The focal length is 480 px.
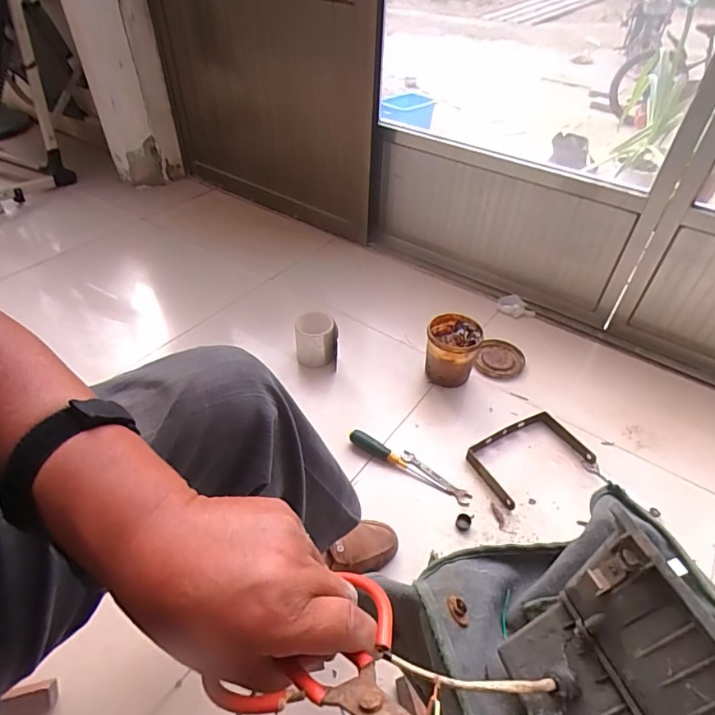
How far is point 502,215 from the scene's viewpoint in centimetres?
125.6

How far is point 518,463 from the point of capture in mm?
962

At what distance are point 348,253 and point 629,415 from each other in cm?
97.2

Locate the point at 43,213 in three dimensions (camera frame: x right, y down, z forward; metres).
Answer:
(-1.211, -0.556, 1.847)

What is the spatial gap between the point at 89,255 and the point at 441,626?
77.58 inches

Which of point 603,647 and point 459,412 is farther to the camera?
point 459,412

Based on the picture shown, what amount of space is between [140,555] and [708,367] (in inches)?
49.99

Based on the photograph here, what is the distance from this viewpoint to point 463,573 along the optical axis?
1.680 ft

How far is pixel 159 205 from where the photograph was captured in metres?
1.88

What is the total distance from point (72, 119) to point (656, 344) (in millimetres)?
2429

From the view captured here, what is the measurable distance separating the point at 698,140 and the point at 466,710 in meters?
1.00

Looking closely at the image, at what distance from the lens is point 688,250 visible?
3.350 feet

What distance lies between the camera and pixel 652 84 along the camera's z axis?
1.96m

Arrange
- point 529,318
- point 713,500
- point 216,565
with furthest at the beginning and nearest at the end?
point 529,318
point 713,500
point 216,565

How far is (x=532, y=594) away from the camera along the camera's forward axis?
1.639 feet

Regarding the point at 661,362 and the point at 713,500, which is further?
the point at 661,362

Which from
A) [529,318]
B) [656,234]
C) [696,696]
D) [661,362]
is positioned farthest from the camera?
[529,318]

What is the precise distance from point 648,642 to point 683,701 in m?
0.04

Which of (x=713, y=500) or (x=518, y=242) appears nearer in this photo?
(x=713, y=500)

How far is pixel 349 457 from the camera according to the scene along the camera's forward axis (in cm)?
97.1

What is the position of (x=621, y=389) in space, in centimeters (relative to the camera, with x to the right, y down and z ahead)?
(61.0, 7.3, 110.7)

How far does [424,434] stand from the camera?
1.02 m

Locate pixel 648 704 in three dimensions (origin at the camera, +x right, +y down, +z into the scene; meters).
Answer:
(0.207, 0.248, 0.342)
